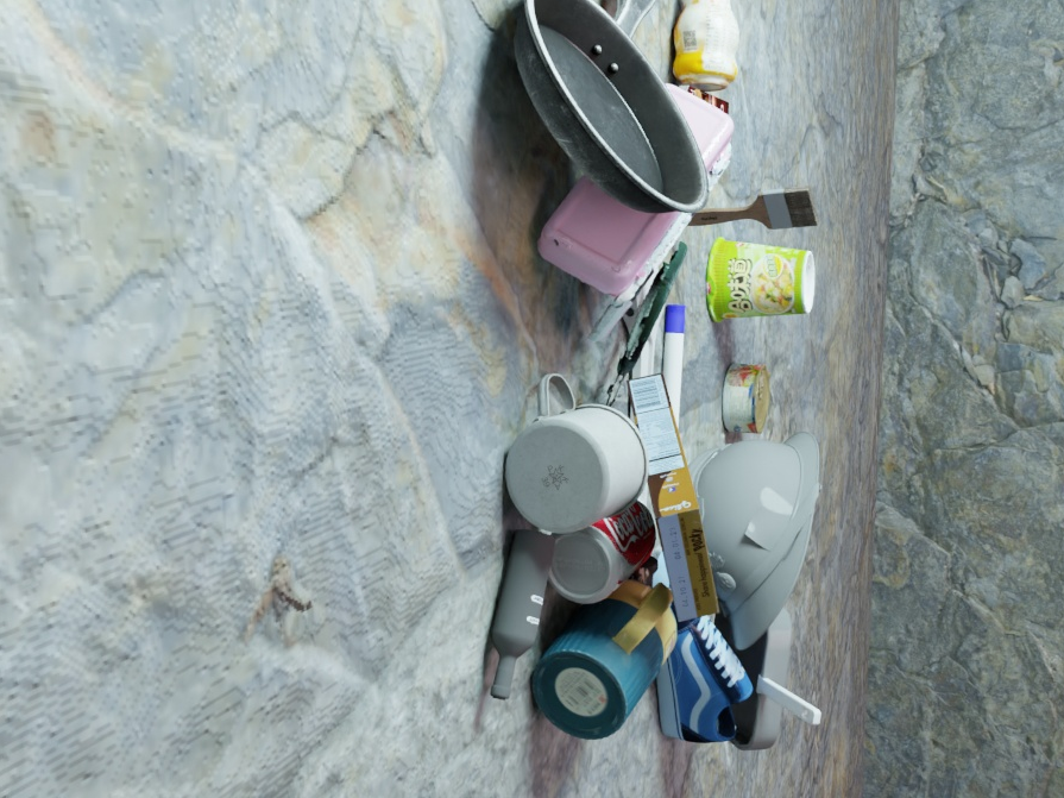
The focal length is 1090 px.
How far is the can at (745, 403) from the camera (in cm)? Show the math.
Edges: (746, 364), (745, 433)
Physical size: about 8.4 cm
Size in pixels = sqrt((746 - 745)^2 + (433 - 364)^2) = 69 px
Depth = focal length * physical size / size in pixels = 1090 * 8.4 / 69 = 132.7 cm
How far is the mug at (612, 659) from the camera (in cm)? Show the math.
Edges: (662, 583), (560, 730)
Physical size: about 13.8 cm
Size in pixels = sqrt((662 - 560)^2 + (730 - 583)^2) = 179 px
Depth = focal length * physical size / size in pixels = 1090 * 13.8 / 179 = 84.0 cm
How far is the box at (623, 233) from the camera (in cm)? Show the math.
Edges: (710, 96), (591, 341)
Physical size: about 21.2 cm
Size in pixels = sqrt((710 - 591)^2 + (341 - 96)^2) = 272 px
Depth = focal length * physical size / size in pixels = 1090 * 21.2 / 272 = 85.0 cm
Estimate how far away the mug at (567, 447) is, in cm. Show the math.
Edges: (615, 408), (541, 531)
Physical size: about 10.1 cm
Size in pixels = sqrt((615 - 541)^2 + (531 - 408)^2) = 144 px
Depth = focal length * physical size / size in pixels = 1090 * 10.1 / 144 = 76.5 cm
